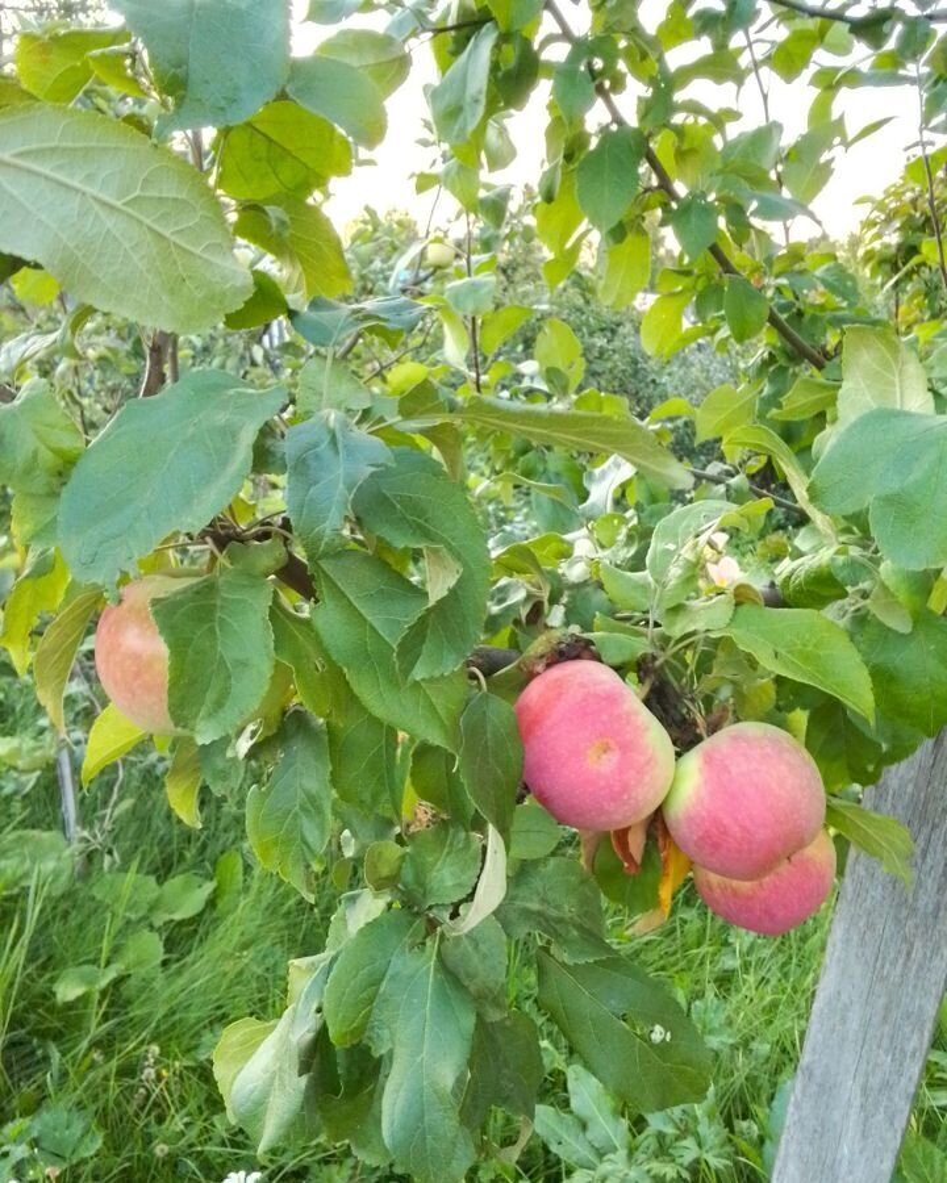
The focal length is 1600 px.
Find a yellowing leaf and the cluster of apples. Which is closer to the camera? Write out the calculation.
Yellowing leaf: pixel (108, 742), depth ≈ 71.9 cm
Cluster of apples: pixel (695, 793), depth ≈ 64.3 cm
Compare the depths: 64.3 < 71.9
Closer: cluster of apples
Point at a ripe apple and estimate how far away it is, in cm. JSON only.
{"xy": [592, 747], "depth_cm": 61.8}
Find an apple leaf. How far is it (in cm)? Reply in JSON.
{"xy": [159, 472], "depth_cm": 52.0}
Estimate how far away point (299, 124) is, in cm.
60.3
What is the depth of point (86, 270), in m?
0.499
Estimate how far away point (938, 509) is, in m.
0.576
